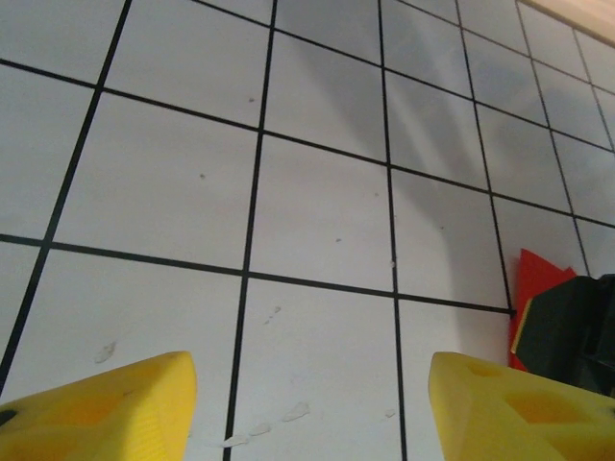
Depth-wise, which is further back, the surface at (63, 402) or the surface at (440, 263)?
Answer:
surface at (440, 263)
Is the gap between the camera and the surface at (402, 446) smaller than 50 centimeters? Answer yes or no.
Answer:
yes
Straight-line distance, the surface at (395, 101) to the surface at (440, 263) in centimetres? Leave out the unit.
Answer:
14.1
